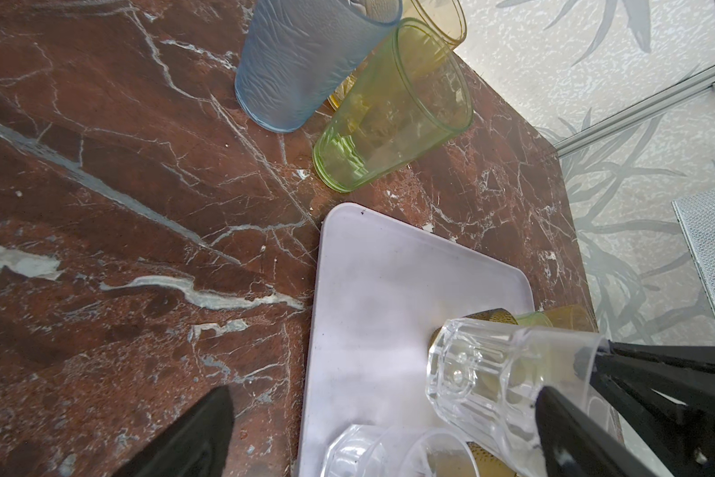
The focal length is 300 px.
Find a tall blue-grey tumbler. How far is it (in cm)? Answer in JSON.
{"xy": [327, 12], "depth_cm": 17.3}
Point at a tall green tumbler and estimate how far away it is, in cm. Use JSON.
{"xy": [404, 109], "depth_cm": 20.1}
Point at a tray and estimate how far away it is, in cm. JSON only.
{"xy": [399, 278], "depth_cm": 32.6}
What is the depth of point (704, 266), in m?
0.553
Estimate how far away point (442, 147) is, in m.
0.463
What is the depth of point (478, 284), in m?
0.419
